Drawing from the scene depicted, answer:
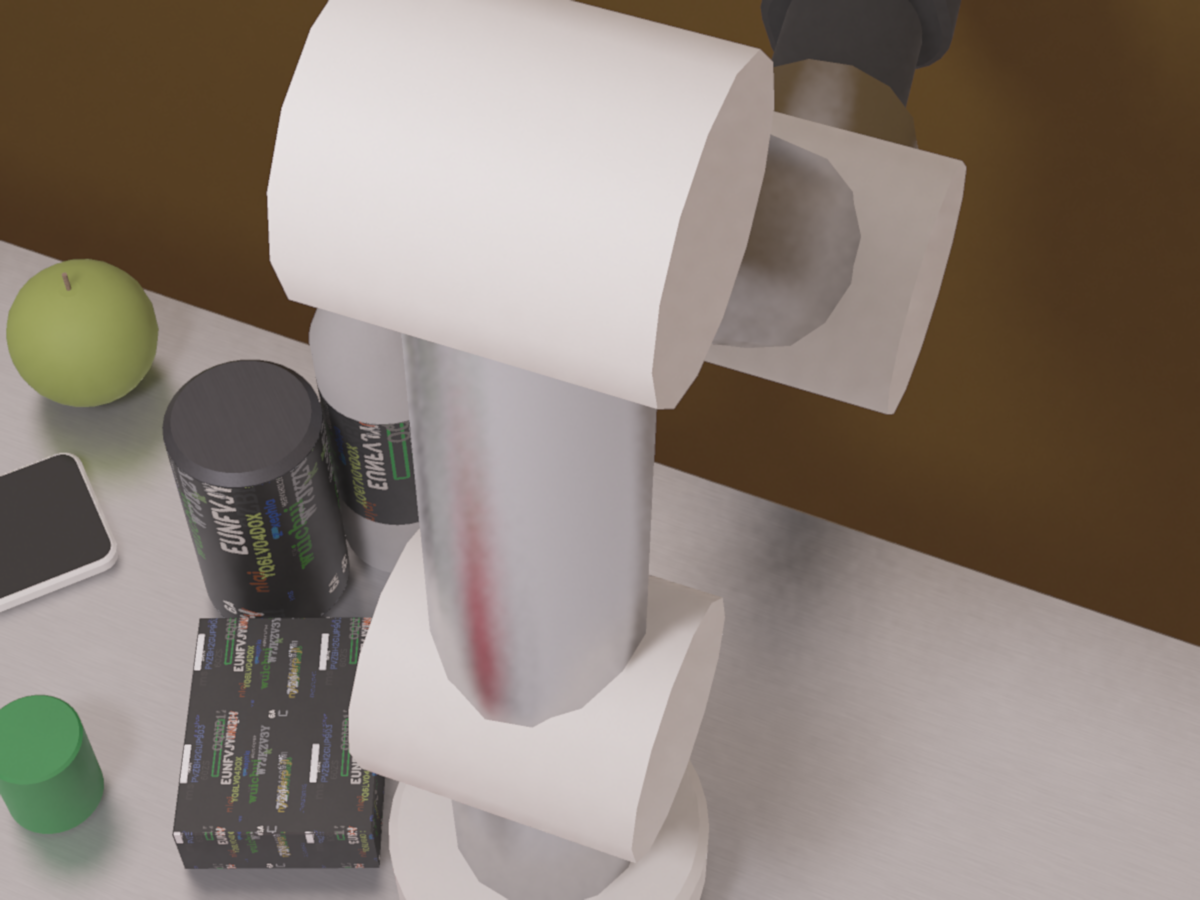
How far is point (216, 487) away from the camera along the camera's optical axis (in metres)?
0.880

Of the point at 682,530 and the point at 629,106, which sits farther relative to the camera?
the point at 682,530

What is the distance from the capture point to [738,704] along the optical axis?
953mm

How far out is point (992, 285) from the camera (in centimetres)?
132.4

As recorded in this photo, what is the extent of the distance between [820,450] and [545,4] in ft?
3.205

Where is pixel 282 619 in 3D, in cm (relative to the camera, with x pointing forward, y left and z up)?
(94.1, 13.8, -7.3)

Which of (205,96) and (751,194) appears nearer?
(751,194)

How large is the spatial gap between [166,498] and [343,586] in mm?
103

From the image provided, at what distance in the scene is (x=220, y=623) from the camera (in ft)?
3.083

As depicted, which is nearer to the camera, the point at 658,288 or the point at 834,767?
the point at 658,288

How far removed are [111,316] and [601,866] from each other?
14.13 inches

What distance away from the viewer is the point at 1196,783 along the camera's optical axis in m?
0.928

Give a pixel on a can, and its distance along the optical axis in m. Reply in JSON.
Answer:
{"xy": [258, 490], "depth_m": 0.883}

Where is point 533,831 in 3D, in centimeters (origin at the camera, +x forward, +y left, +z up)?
(80.6, 2.5, -14.2)

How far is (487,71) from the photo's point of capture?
0.547m

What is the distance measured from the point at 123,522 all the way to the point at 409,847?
0.236m

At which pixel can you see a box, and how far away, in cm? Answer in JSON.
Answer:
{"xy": [275, 749], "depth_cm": 90.3}

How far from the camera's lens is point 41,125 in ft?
5.261

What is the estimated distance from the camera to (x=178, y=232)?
1640mm
